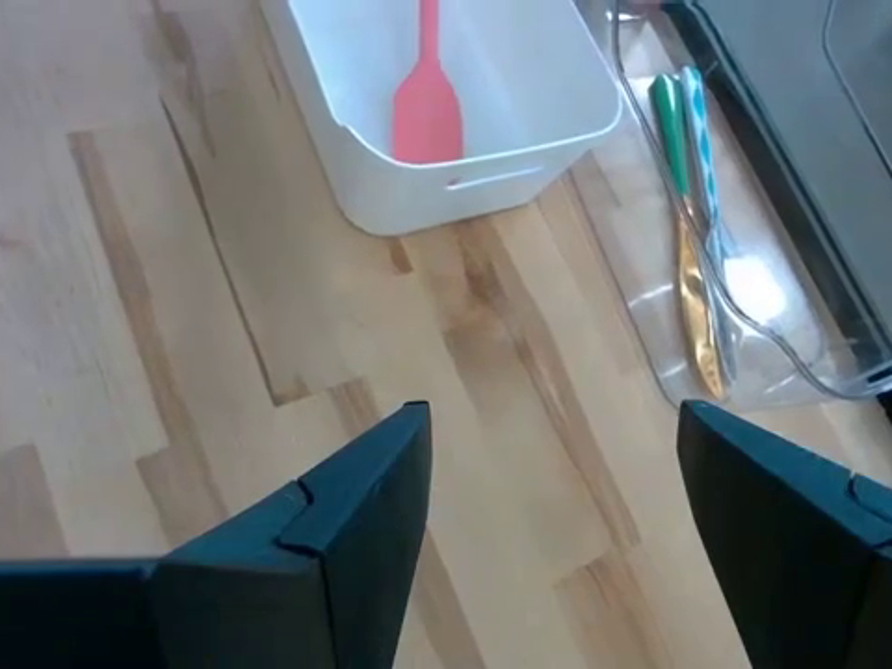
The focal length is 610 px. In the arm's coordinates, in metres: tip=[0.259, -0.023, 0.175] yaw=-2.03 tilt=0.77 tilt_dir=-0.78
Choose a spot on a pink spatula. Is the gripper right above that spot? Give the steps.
Pink spatula: pixel (426, 101)
Spot straight below the gripper: (411, 509)
Offset right in the image ≈ -0.010 m, ignoring height (the point only appears right of the landing spot because of the viewpoint)
Offset up in the image ≈ 0.210 m
Image right, in the arm's axes = (cos(yaw), sin(yaw)) = (cos(-2.03), sin(-2.03)) = (-0.443, -0.896)
Image up, in the arm's axes = (-sin(yaw), cos(yaw)) = (0.896, -0.443)
Move = offset right × image right + offset up × image up = -0.010 × (-0.443, -0.896) + 0.210 × (0.896, -0.443) = (0.193, -0.084) m
Goal = tip + move = (0.259, -0.023) + (0.193, -0.084) = (0.452, -0.107) m
Distance to move = √(0.193² + (-0.084)²) = 0.210 m
Lined up (within 0.02 m)? 0.210 ≥ 0.02, so no
